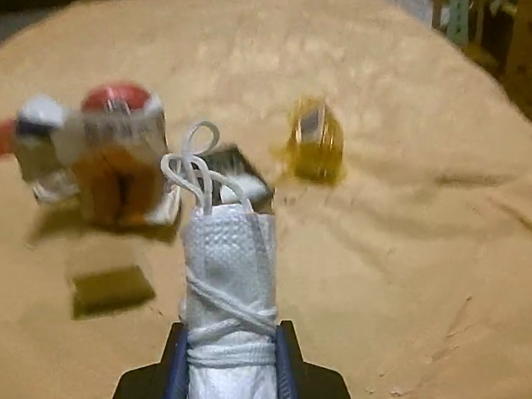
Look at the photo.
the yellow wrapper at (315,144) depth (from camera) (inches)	12.7
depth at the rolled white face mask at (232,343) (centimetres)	10.9
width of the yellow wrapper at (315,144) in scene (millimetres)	48
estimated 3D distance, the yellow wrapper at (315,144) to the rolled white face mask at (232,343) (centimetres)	24.4
